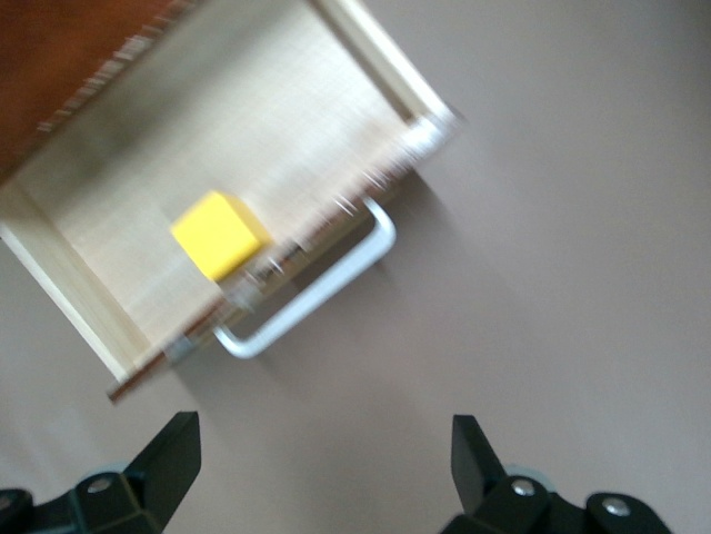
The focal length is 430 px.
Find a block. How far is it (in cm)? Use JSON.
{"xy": [220, 234], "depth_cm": 31.4}
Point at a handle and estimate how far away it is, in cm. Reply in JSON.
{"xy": [379, 241], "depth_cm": 32.8}
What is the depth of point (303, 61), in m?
0.351
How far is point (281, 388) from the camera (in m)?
0.486
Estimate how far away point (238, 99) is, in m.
0.357
